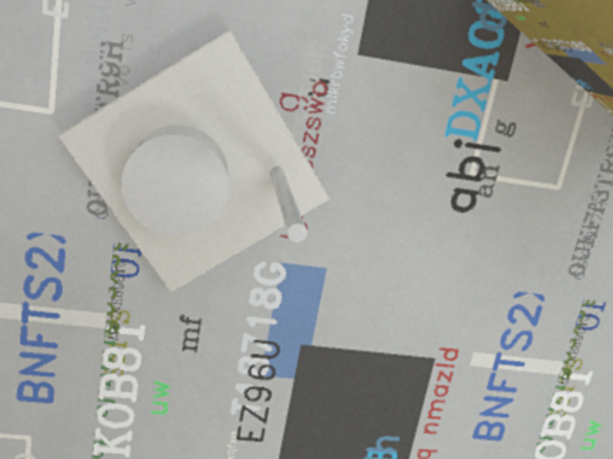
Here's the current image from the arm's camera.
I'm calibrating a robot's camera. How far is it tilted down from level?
70°
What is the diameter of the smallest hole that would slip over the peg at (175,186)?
33 millimeters
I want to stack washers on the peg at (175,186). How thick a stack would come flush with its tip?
17 millimeters
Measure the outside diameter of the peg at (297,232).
5 millimeters
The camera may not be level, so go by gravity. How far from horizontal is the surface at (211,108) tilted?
0°
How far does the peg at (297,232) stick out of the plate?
62 millimeters
